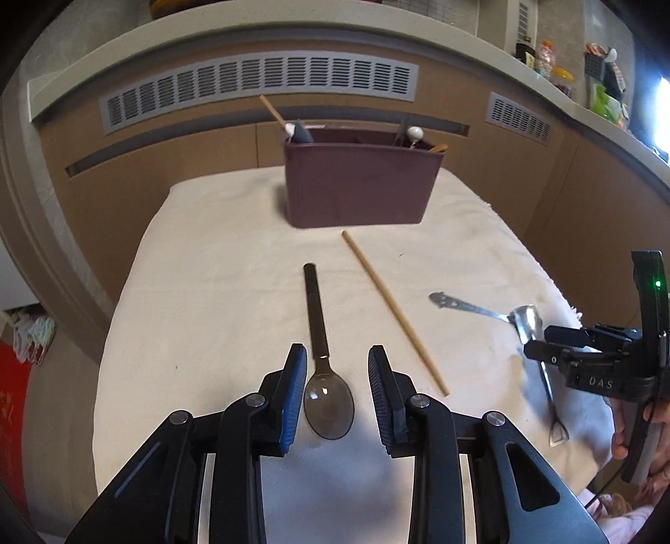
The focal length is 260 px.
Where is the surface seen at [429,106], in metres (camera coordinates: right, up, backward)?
(0.183, 0.347, -0.394)

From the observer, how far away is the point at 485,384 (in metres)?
0.175

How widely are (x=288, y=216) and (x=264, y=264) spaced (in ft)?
0.246

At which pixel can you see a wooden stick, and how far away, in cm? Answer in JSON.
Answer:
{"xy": [394, 310], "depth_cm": 22.3}

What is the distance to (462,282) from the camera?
0.255m

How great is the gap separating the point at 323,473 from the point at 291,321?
0.404ft

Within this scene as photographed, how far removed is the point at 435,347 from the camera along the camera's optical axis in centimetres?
20.0

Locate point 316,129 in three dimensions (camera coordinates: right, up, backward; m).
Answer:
(-0.024, 0.188, -0.274)

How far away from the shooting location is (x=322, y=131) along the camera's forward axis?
0.277 m

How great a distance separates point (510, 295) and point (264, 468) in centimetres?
29.0

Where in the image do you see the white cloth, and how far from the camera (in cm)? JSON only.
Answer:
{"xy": [218, 260], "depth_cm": 25.4}

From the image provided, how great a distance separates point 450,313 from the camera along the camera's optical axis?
0.226 meters

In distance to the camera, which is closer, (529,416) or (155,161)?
(529,416)

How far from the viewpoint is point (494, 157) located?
1.630ft

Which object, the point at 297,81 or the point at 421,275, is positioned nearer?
the point at 421,275

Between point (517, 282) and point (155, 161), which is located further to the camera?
point (155, 161)

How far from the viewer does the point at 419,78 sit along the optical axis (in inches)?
13.66

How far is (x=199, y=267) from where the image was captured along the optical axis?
24.5 cm

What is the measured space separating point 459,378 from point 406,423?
0.140 meters
